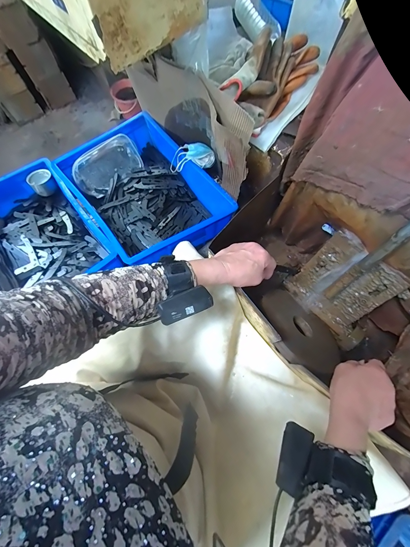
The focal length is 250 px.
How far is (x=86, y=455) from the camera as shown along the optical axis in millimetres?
186

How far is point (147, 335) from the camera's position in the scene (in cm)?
40.1

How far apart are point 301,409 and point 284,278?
0.918 ft

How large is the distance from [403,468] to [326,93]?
1434mm

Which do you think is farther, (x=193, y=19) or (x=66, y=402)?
(x=193, y=19)

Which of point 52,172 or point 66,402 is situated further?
point 52,172

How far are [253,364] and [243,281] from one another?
0.632 feet

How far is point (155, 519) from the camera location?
186 millimetres

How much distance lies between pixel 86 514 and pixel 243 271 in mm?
319

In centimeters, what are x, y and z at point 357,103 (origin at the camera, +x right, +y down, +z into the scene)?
(22.3, -24.8, 36.6)

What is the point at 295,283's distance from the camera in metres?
0.585

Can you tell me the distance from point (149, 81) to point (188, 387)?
661 mm

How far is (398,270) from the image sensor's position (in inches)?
17.43

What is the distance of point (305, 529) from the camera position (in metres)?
0.250

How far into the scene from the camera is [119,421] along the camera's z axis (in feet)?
0.735

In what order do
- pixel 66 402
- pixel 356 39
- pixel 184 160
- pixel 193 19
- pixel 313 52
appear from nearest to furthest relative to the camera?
pixel 66 402, pixel 356 39, pixel 193 19, pixel 313 52, pixel 184 160

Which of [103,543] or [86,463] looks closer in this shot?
[103,543]

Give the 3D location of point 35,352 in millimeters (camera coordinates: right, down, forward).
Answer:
(-151, 71, 223)

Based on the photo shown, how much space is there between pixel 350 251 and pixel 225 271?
266 millimetres

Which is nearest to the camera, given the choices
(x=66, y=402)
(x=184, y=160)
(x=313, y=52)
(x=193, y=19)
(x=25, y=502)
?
(x=25, y=502)

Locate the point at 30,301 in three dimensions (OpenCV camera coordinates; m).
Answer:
(-0.166, 0.027, 0.239)

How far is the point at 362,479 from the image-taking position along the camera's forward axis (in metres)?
0.270

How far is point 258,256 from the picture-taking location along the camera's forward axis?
418mm
